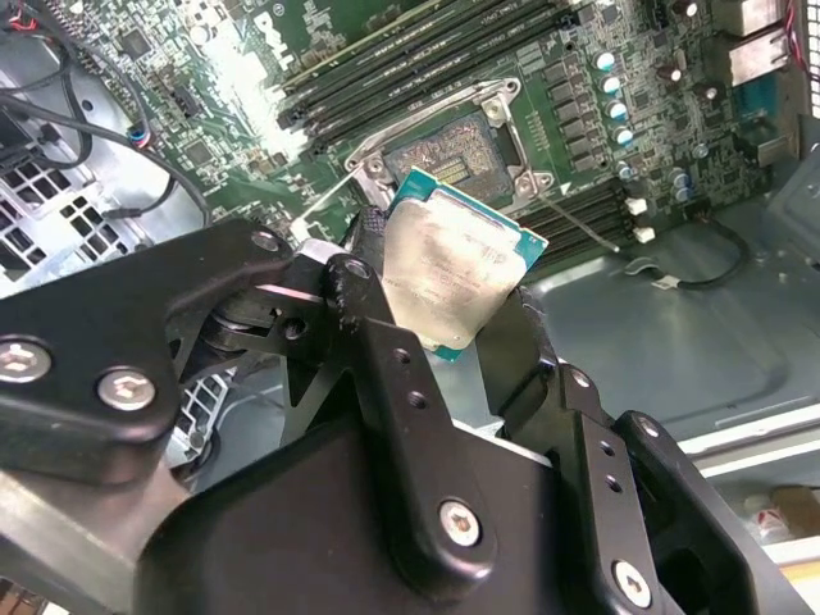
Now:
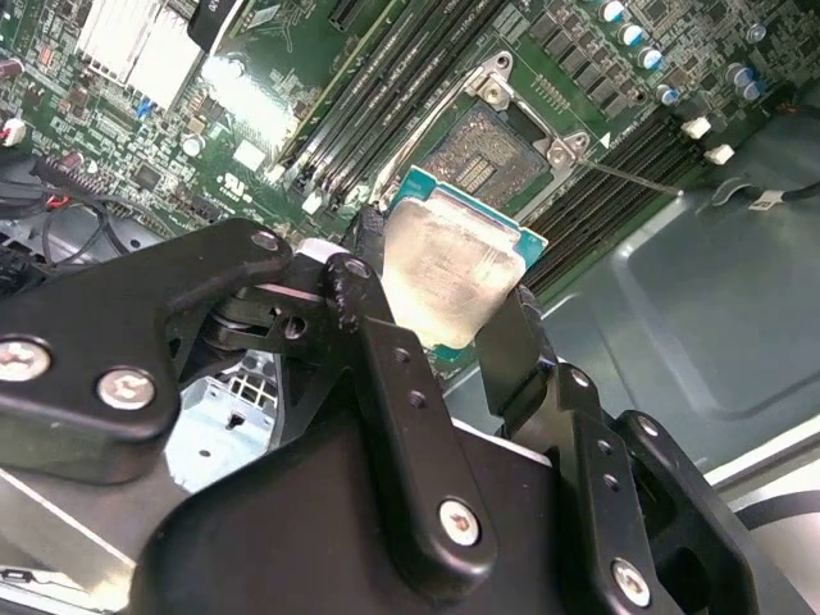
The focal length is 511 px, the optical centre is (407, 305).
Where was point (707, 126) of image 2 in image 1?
[644, 208]
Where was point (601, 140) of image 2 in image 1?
[561, 186]
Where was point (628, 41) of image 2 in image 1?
[613, 115]
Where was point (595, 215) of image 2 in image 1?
hidden
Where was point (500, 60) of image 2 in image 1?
[509, 85]
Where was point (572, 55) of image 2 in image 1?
[567, 106]
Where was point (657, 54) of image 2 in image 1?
[629, 135]
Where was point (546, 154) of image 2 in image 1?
[515, 180]
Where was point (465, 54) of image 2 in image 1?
[484, 66]
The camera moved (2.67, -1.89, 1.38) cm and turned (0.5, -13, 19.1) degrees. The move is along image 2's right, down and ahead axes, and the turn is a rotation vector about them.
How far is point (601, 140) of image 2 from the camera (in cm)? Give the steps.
In image 1: (561, 186)
Lens distortion: small
With the camera's turn undone = (561, 186) rotated by (-0.5, 13, -19.1) degrees = (643, 112)
Shift in x = 643 - 601 = 42 px
Pixels from centre = 643 - 407 = 236 px
Depth = (focal length * move right - pixels from centre * move ahead) / shift = (511 * 2.67 - 236 * 1.38) / 42 = (1364.37 - 325.68) / 42 = 1038.69 / 42 = 24.7 cm
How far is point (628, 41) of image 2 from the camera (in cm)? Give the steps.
In image 1: (613, 115)
Lens distortion: small
With the camera's turn undone = (613, 115) rotated by (-0.5, 13, -19.1) degrees = (674, 16)
Shift in x = 674 - 628 = 46 px
Pixels from centre = 674 - 407 = 267 px
Depth = (focal length * move right - pixels from centre * move ahead) / shift = (511 * 2.67 - 267 * 1.38) / 46 = (1364.37 - 368.46) / 46 = 995.91 / 46 = 21.7 cm
